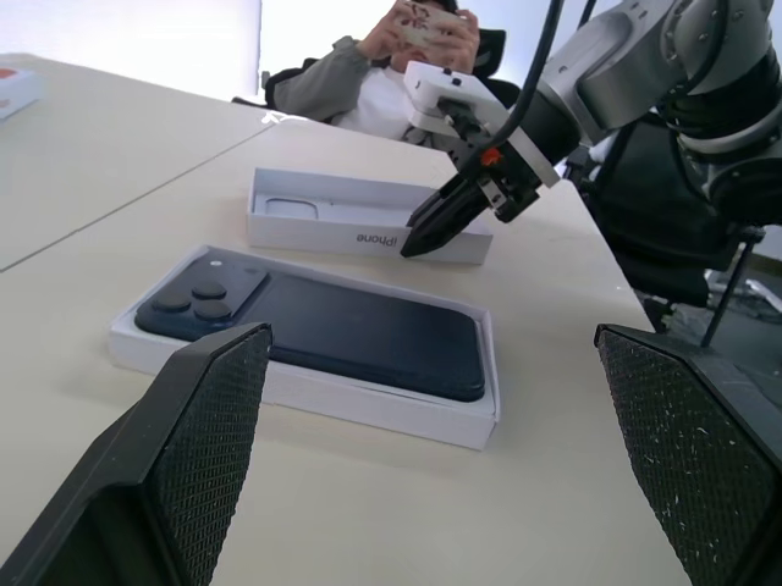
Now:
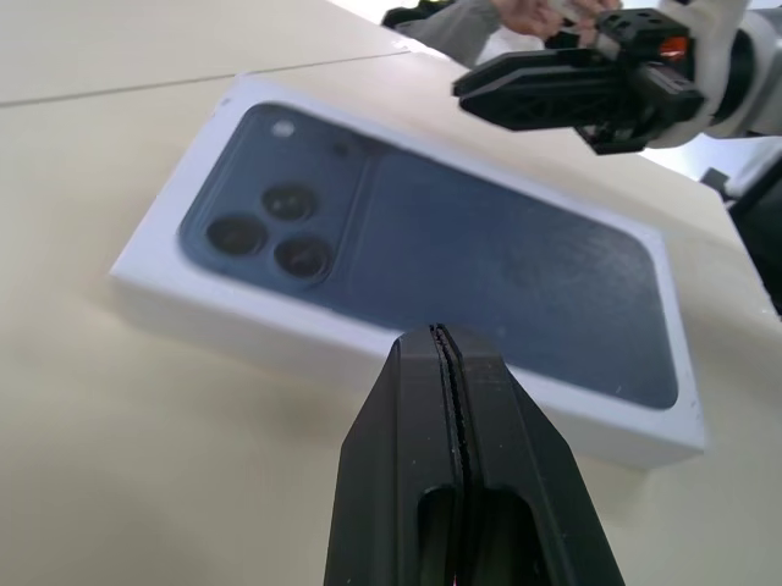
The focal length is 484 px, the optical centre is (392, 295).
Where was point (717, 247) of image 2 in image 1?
[577, 237]
